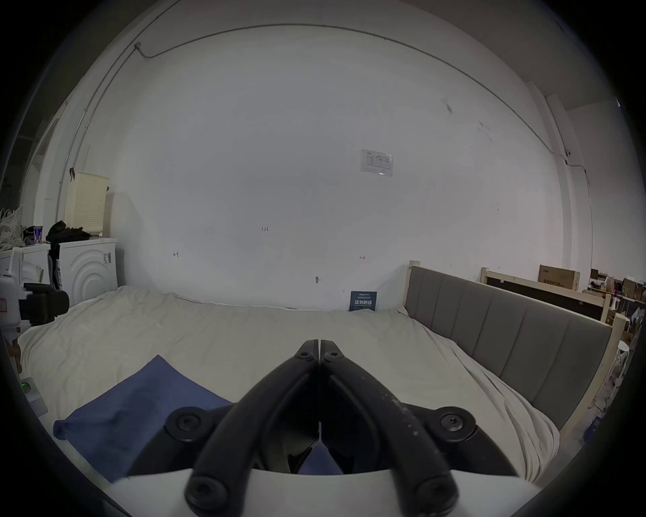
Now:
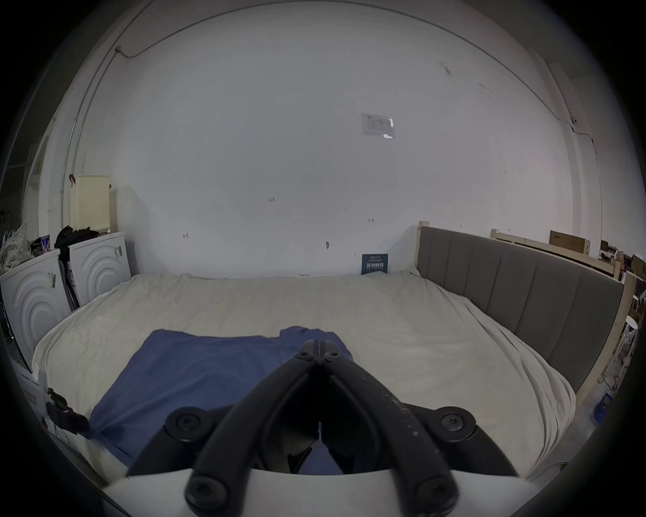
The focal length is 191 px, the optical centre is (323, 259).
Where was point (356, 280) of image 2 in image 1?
[343, 317]
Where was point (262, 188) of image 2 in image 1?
[256, 217]
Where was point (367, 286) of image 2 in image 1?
[354, 324]
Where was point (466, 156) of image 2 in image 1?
[460, 195]
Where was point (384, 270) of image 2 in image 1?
[371, 308]
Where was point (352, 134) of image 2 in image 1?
[350, 169]
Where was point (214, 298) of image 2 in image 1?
[199, 324]
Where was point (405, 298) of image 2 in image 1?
[391, 339]
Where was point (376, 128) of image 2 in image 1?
[374, 165]
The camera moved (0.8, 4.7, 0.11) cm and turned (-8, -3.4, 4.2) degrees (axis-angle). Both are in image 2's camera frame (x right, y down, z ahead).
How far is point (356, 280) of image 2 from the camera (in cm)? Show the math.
Same point in image 1: (343, 317)
Lens distortion: small
Corrected for the turn = (343, 317) rotated by (8, 3.4, -4.2) degrees = (357, 287)
Parallax in y = 287 - 280 = 7 px, too small to triangulate
Estimated depth: about 103.3 cm
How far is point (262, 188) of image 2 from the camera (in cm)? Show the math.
Same point in image 1: (256, 217)
Lens distortion: small
Corrected for the turn = (256, 217) rotated by (8, 3.4, -4.2) degrees = (262, 194)
Parallax in y = 194 - 188 = 6 px, too small to triangulate
Estimated depth: about 107.3 cm
